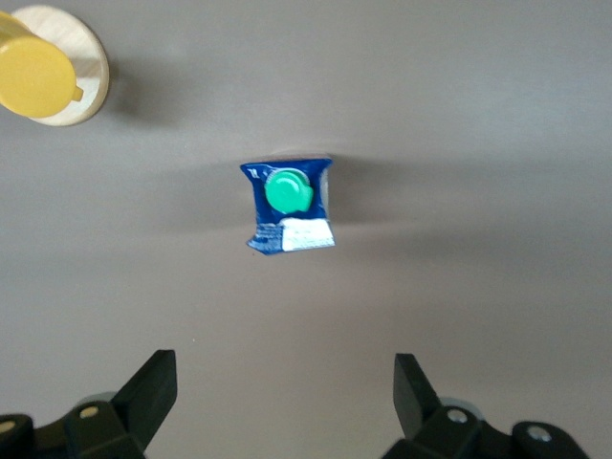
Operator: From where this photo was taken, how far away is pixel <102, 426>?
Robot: 3.8 inches
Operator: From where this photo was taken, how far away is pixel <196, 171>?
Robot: 18.5 inches
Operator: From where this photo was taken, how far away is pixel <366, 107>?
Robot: 17.8 inches
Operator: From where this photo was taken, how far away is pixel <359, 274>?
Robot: 19.7 inches
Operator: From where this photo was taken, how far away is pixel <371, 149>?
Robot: 18.2 inches
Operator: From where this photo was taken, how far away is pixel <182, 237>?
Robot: 19.3 inches
